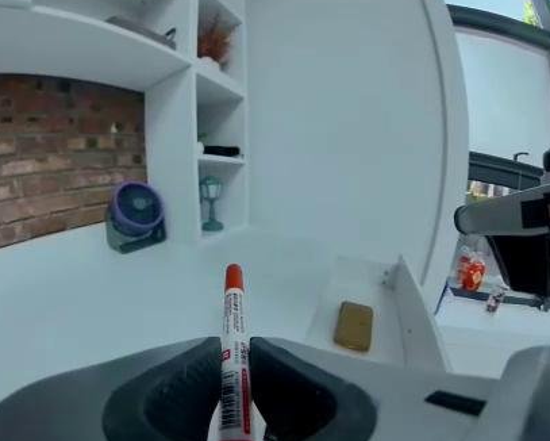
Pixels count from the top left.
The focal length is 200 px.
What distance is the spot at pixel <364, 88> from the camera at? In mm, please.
708mm or so.
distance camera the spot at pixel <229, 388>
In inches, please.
3.1in from the camera.
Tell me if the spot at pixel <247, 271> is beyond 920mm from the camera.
no
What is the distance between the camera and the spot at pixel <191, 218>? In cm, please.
I'd say 54.2cm.
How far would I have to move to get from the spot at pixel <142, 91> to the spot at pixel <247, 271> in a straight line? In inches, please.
I get 26.3in.
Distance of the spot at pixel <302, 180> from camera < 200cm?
yes
